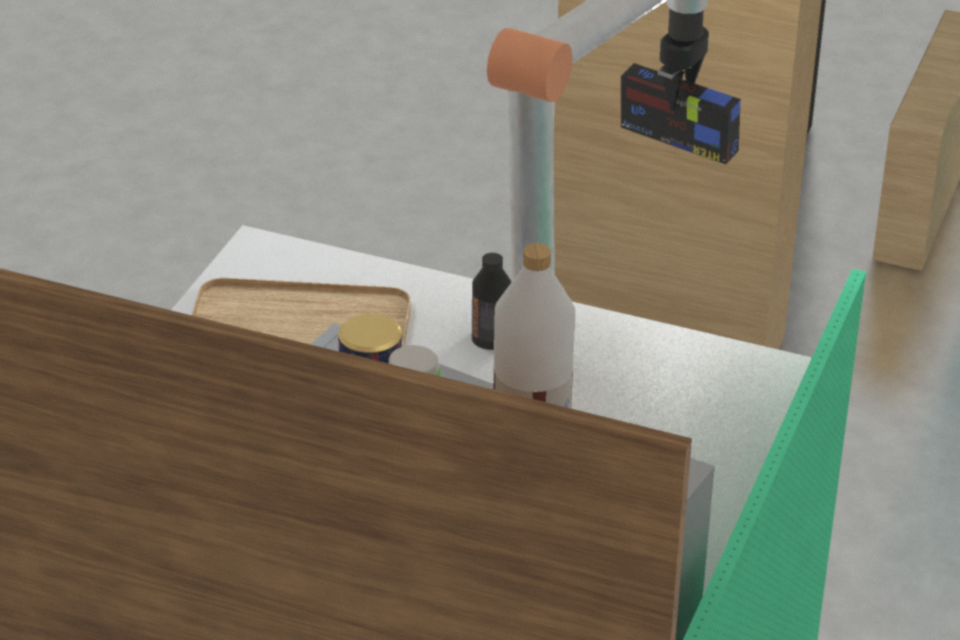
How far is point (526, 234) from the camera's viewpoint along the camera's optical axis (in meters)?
3.033

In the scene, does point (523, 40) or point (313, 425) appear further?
point (523, 40)

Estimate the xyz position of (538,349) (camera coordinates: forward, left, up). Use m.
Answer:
(2.579, -0.063, -0.032)

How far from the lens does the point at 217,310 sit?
349.4 centimetres

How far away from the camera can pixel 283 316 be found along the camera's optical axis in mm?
3484

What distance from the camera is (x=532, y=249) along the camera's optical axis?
2.559m

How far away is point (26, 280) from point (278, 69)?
10.273 ft

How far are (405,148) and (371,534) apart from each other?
9.397 feet

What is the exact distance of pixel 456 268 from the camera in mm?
5031

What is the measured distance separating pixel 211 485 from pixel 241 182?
267.7 cm

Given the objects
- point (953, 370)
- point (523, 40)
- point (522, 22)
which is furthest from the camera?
point (522, 22)

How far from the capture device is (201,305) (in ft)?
11.493

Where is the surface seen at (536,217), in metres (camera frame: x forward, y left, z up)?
(3.015, -0.071, 0.129)

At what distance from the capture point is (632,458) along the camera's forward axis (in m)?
2.419

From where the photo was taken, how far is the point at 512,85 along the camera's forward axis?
2883mm

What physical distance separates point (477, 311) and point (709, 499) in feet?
2.337

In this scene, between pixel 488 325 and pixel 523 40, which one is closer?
pixel 523 40
